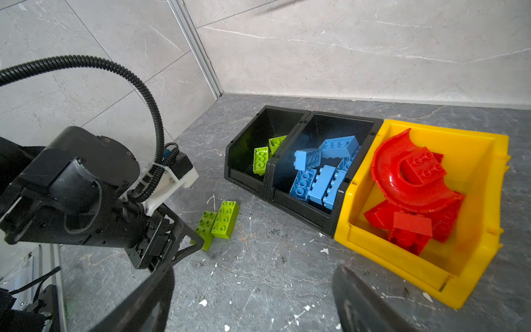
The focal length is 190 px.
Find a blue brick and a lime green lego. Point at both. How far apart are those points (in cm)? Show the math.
Blue brick: pixel (338, 148), depth ≈ 32.8 cm
Lime green lego: pixel (227, 215), depth ≈ 34.9 cm
Gap in the image plane ≈ 23.0 cm
Depth gap = 34.9 - 32.8 = 2.1 cm
Total distance = sqrt(gap in the image plane^2 + depth gap^2) = sqrt(23.0^2 + 2.1^2) = 23.1 cm
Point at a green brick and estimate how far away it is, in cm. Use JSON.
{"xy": [203, 231], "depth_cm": 34.3}
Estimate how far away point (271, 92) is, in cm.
66.8
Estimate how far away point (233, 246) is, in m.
0.33
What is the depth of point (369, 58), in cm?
41.5
